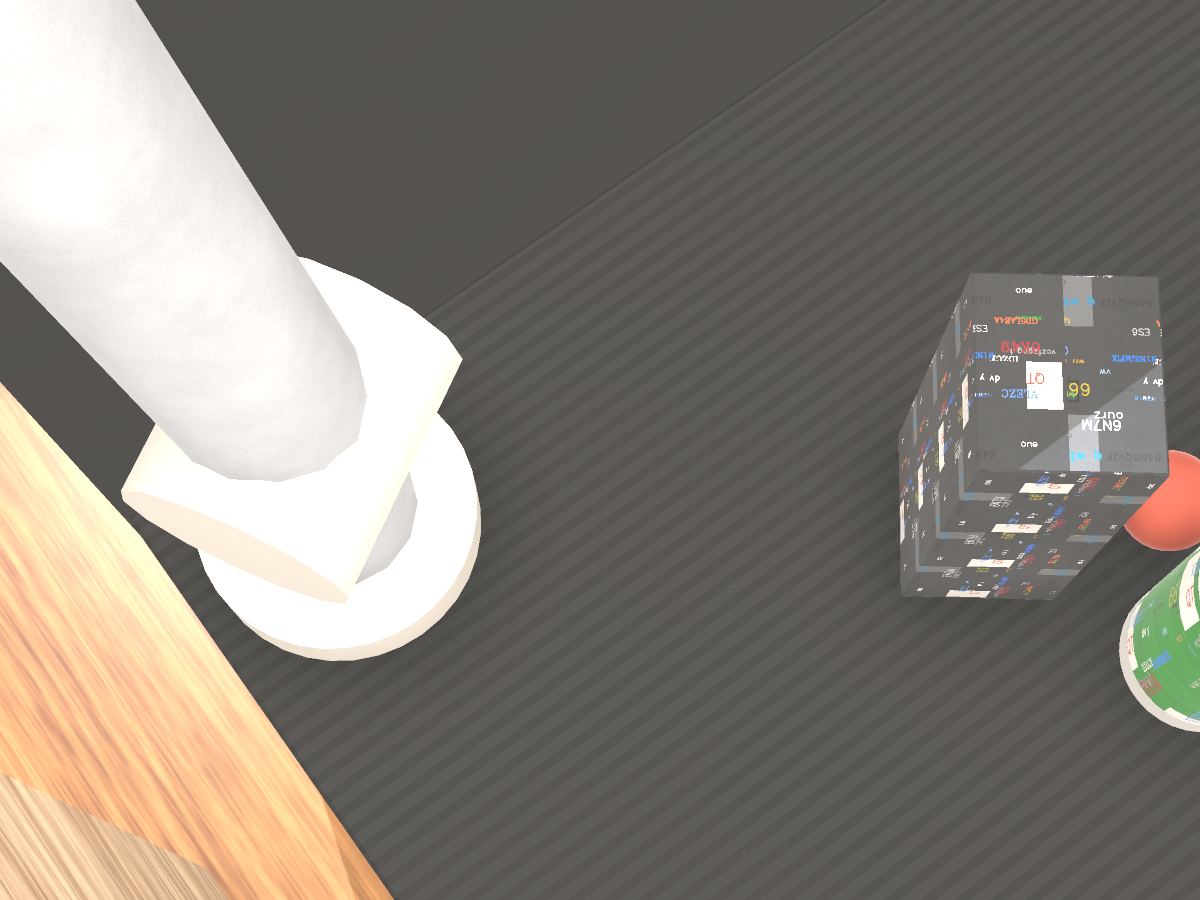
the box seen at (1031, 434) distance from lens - 27.4 in
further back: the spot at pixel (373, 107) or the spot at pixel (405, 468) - the spot at pixel (373, 107)
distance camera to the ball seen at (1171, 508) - 33.3 in
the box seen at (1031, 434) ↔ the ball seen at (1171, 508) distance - 7.0 in
